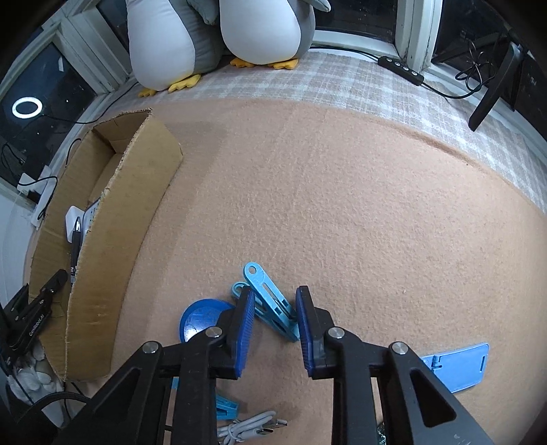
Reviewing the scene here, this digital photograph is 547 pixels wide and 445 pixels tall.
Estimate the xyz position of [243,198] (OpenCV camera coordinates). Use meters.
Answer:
(-0.024, -0.031, 0.162)

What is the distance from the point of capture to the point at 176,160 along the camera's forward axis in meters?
0.18

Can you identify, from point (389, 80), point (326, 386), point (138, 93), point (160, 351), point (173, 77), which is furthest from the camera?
point (138, 93)

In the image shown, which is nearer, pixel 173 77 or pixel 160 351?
pixel 160 351

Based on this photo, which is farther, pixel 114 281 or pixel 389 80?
pixel 389 80

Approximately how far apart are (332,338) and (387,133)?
179 mm

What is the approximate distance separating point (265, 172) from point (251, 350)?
0.444ft

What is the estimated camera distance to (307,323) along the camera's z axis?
8.4cm

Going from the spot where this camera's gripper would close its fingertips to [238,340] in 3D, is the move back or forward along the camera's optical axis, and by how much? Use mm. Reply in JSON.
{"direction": "back", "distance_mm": 56}

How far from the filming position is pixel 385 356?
0.06 m

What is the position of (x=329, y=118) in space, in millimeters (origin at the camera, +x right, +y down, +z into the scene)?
(52, -112, 172)

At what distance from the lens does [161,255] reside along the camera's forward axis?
16.2cm

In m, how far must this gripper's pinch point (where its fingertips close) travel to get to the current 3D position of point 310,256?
0.04

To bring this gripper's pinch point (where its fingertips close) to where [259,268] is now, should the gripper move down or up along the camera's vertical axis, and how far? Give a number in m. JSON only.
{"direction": "up", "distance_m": 0.018}

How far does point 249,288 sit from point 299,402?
3.51 inches

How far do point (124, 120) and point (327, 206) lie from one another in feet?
0.71

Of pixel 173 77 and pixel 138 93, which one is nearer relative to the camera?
pixel 173 77

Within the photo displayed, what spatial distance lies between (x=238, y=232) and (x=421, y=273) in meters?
0.14

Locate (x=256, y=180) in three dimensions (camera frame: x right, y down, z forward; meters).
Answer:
(-0.015, -0.046, 0.165)

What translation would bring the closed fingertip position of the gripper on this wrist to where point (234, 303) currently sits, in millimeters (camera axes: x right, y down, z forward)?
(-29, 9, 10)

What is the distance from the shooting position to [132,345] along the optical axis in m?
0.14

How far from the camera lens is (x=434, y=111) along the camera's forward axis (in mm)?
160

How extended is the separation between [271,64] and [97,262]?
30.3 centimetres

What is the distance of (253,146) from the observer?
0.18 meters

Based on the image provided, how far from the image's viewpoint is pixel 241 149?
0.18m

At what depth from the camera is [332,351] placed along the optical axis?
6.9 centimetres

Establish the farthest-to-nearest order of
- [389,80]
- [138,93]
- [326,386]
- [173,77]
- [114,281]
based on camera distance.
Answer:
[138,93] → [173,77] → [389,80] → [114,281] → [326,386]
